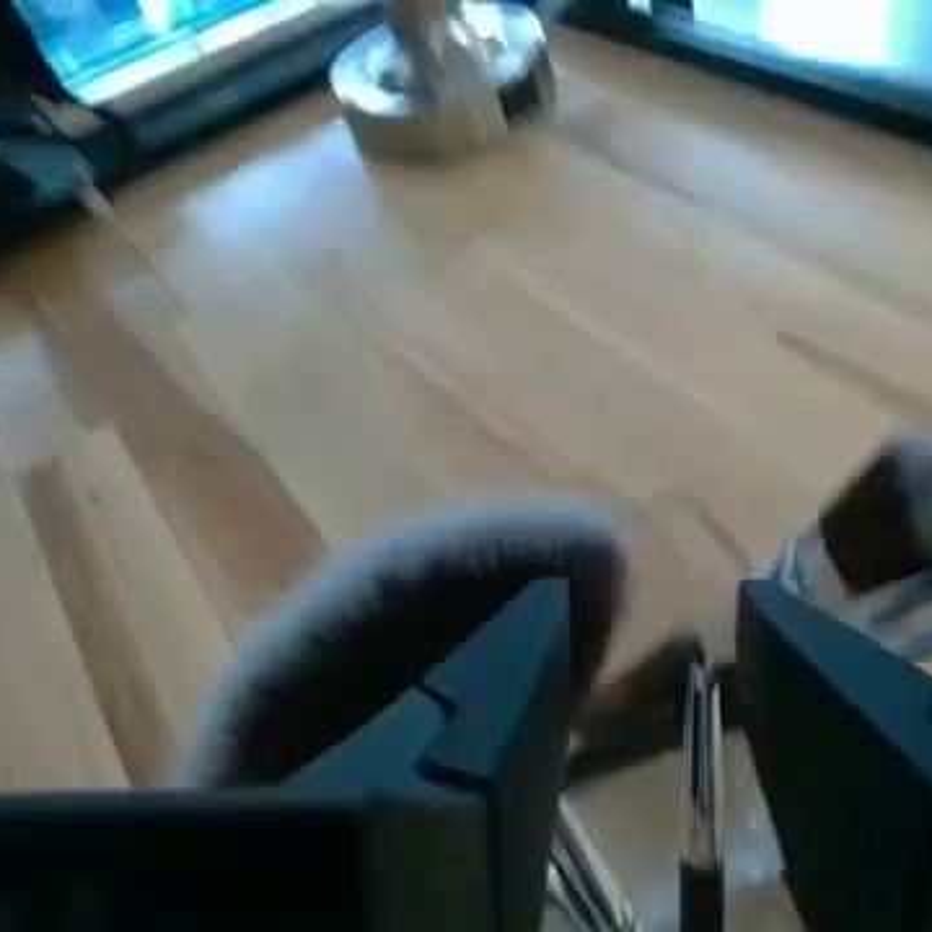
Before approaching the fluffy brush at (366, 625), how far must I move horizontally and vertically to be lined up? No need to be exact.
4 cm to the left and 1 cm down should do it.

